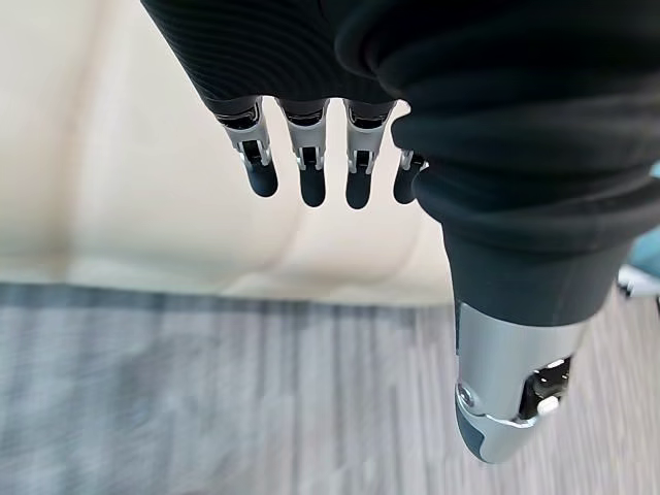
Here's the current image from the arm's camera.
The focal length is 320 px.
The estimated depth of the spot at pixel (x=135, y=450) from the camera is 496 millimeters.
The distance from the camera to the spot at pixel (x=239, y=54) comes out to 72 millimeters.
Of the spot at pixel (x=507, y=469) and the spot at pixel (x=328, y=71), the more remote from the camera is the spot at pixel (x=507, y=469).
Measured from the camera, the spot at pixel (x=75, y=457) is 450 millimeters away.
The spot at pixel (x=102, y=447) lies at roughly 472 millimeters from the camera.
